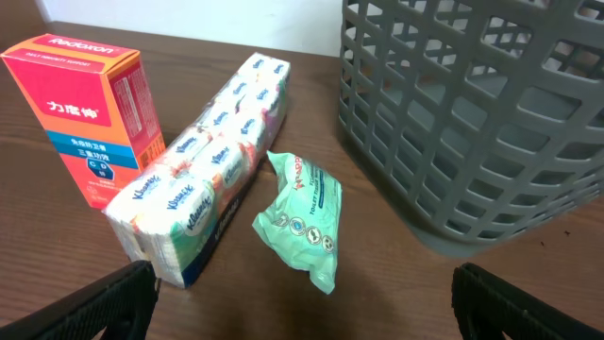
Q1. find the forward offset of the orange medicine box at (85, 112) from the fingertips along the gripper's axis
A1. 5.1 inches

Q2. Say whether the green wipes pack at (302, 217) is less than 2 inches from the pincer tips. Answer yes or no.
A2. no

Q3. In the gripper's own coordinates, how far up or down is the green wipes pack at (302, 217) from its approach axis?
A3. down: 2.5 inches

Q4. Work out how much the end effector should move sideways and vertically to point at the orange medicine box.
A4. left: 5.8 inches, up: 0.7 inches

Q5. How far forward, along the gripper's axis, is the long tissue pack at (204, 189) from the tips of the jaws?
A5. 4.9 inches

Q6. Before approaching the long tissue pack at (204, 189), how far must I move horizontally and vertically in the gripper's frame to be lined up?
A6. left: 2.9 inches, down: 1.5 inches

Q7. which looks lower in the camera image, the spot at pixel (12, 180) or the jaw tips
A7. the jaw tips

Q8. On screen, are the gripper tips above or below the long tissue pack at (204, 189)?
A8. below

